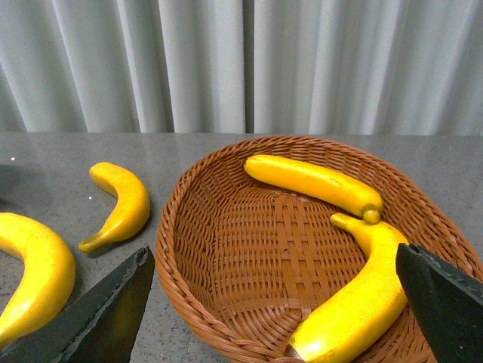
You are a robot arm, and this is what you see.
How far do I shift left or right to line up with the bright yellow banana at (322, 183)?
89mm to the right
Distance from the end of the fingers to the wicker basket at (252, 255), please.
~216mm
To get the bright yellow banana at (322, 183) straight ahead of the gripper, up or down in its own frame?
down
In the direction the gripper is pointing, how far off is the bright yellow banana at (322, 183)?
~242mm
